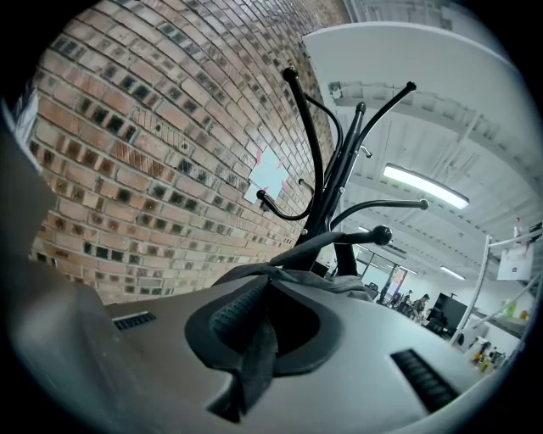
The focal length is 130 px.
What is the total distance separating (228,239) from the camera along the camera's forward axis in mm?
707

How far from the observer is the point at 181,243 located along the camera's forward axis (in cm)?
50.6

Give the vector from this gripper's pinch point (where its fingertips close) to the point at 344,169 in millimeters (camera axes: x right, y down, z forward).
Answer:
(160, -142, 121)

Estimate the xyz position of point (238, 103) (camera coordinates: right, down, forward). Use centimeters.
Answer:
(-12.9, -48.0, 44.5)

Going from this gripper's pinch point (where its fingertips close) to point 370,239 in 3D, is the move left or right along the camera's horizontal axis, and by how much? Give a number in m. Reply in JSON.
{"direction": "right", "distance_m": 0.124}

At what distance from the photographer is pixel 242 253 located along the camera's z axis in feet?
2.752

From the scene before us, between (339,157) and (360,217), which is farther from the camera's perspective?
(360,217)

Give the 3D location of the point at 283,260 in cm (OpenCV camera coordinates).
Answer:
(1.8, 5.5, 14.7)

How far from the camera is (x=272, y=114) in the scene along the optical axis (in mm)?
592

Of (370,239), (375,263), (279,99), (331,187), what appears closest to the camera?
(370,239)

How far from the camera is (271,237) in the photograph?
1.037m

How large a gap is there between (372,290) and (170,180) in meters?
4.314

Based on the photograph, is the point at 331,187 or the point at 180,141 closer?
the point at 331,187

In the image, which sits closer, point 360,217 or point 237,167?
point 237,167

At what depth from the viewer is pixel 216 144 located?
46.4 centimetres

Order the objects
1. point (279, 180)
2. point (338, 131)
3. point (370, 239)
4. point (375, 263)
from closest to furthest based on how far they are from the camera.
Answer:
point (370, 239) < point (338, 131) < point (279, 180) < point (375, 263)

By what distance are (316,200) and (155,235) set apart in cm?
57.6

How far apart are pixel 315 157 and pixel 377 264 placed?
5450mm

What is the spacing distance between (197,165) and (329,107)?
1353 millimetres

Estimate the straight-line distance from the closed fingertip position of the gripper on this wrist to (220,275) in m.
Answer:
0.808

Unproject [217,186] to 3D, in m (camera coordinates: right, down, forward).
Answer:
(-0.228, -0.127, 0.543)

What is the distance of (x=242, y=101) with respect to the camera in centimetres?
44.9

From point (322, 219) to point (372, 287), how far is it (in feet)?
13.637

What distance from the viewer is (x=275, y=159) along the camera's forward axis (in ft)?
2.421

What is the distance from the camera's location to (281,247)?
1249 millimetres

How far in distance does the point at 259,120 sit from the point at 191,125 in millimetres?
333

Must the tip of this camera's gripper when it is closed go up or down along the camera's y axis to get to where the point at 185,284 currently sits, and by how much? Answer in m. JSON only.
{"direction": "down", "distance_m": 0.336}
